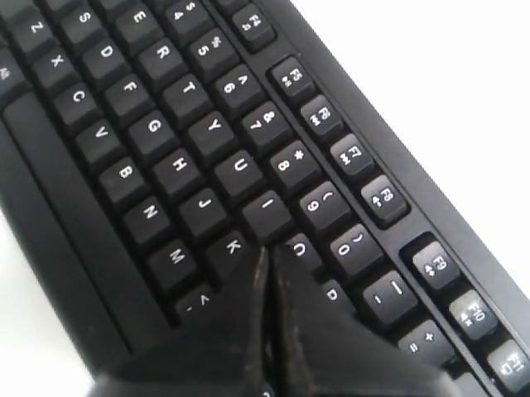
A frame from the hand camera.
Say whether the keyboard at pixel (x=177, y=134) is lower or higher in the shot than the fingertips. higher
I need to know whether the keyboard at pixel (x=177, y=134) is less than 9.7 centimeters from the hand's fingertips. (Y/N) Y
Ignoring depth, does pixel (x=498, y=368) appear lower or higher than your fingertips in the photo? lower
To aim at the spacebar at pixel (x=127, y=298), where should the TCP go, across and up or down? left 5.0 centimeters / down 1.7 centimeters
